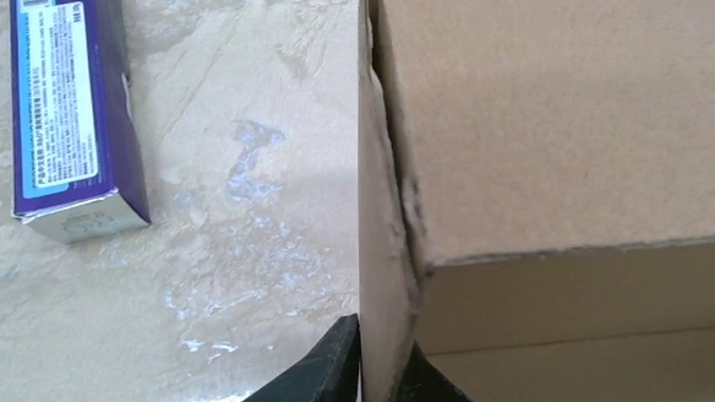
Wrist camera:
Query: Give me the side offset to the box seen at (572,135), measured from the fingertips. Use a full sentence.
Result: The sideways correction needed to align the end effector with the box seen at (572,135) is 4.1 cm to the right.
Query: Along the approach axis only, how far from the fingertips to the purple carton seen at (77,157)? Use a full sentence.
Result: The approach-axis offset between the TCP and the purple carton seen at (77,157) is 11.6 cm.
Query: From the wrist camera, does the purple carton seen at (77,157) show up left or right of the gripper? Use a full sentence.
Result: In this image, the purple carton seen at (77,157) sits on the gripper's left.
